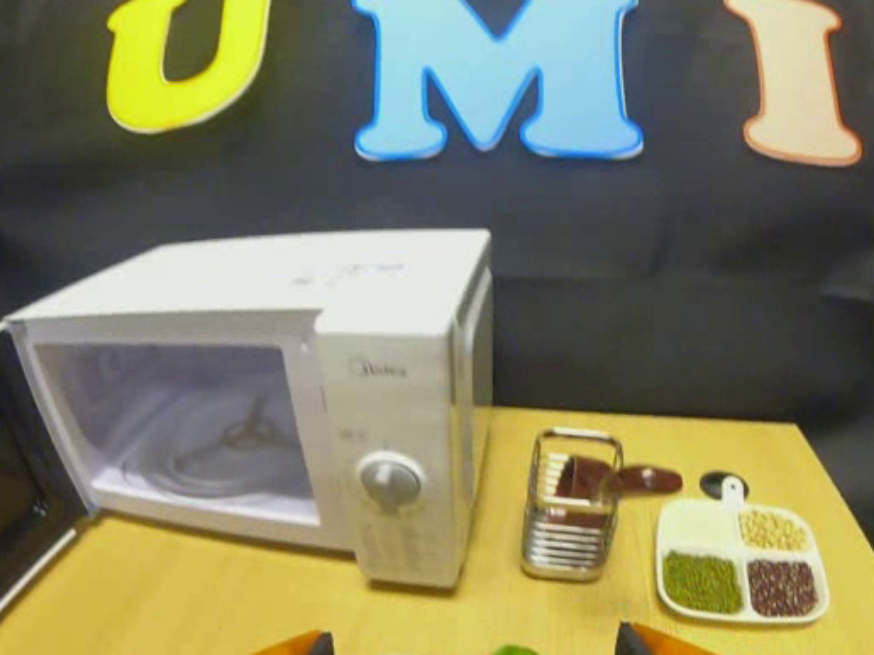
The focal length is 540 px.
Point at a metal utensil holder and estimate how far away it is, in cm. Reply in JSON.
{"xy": [566, 520], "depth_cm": 39.1}
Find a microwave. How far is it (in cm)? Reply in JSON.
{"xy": [182, 430], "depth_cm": 52.6}
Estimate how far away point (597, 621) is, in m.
0.373
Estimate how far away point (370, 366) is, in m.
0.299
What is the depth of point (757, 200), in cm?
53.4
